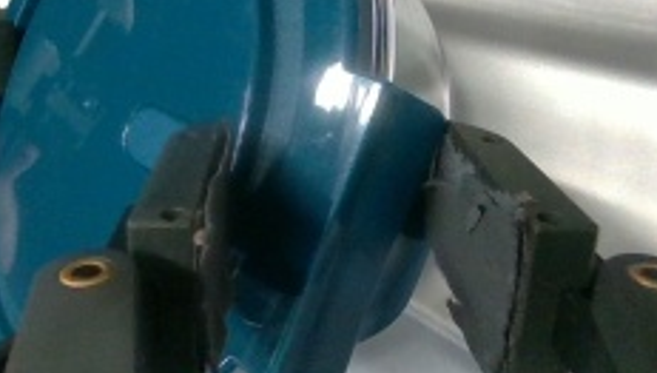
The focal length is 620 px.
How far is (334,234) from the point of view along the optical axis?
0.284 feet

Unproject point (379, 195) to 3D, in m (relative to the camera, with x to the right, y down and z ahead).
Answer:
(0.007, 0.001, 0.089)

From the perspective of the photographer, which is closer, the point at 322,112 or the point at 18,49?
the point at 322,112

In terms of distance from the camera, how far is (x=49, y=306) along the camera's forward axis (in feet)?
0.197

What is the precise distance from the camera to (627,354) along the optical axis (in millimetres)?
62

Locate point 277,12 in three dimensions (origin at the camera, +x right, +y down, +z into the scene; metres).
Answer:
(-0.008, -0.027, 0.095)

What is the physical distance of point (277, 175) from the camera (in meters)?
0.092

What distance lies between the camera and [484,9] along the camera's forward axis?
0.665 ft

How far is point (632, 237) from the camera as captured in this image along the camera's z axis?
0.480 ft

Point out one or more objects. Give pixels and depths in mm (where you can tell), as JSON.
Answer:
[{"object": "lid", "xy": [140, 89]}, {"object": "clip", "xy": [339, 217], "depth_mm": 86}]

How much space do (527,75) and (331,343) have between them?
0.389ft

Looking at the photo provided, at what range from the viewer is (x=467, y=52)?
19.6 cm

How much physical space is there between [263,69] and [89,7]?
9.1 centimetres

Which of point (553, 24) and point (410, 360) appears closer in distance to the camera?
point (410, 360)

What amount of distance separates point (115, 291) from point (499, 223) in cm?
4.6

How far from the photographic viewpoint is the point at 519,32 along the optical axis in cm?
19.1

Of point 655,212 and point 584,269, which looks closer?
point 584,269
